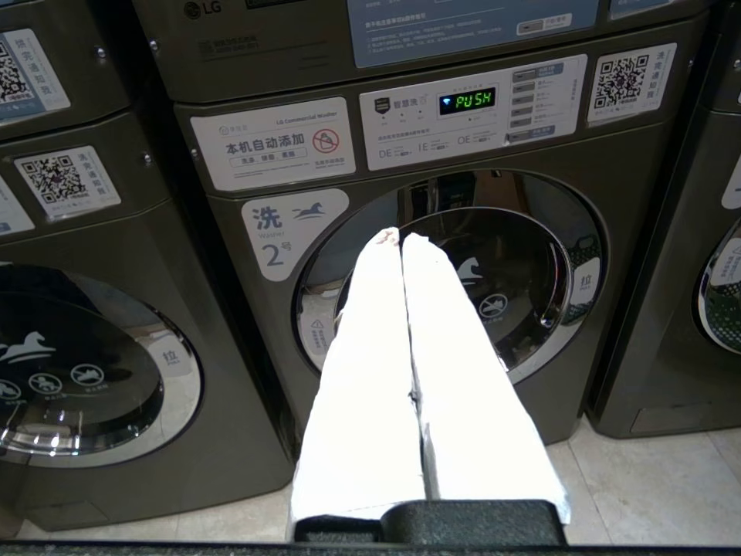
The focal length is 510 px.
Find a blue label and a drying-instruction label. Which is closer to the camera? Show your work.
Blue label: at (406, 29), depth ≈ 55.2 cm
Drying-instruction label: at (272, 145), depth ≈ 63.3 cm
Depths: 55.2 < 63.3
Answer: blue label
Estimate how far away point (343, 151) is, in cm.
64.5
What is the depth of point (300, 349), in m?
0.903
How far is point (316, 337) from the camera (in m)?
0.881
